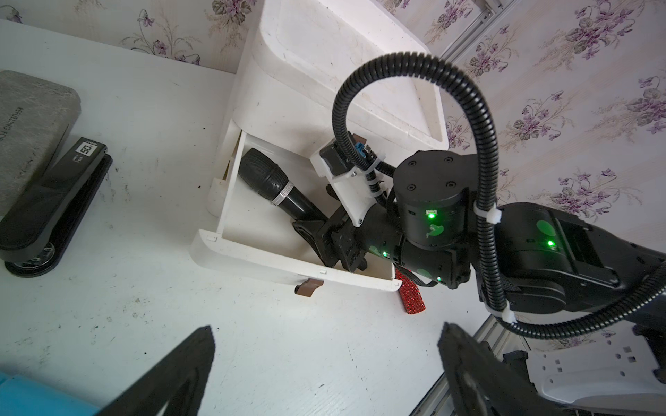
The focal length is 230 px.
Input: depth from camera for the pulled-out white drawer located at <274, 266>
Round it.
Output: 21 cm
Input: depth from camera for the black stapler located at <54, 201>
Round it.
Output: 23 cm
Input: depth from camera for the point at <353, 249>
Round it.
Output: 25 cm
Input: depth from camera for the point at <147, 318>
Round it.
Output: 27 cm
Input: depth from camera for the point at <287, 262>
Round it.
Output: 21 cm
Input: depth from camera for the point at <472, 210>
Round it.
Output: 16 cm
